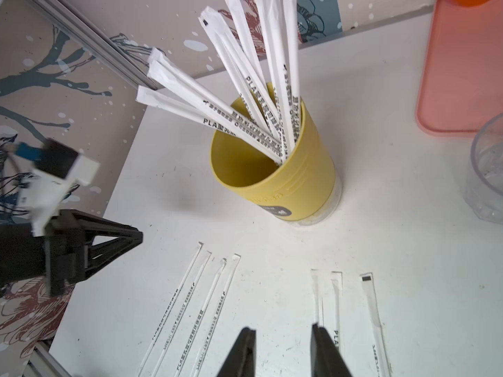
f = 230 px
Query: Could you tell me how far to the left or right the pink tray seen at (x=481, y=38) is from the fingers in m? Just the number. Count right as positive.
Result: 0.269
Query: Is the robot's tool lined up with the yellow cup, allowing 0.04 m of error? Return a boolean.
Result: true
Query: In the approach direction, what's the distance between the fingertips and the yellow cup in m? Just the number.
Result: 0.161
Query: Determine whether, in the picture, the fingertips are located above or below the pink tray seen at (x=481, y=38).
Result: below
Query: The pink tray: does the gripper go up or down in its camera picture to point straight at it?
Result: up
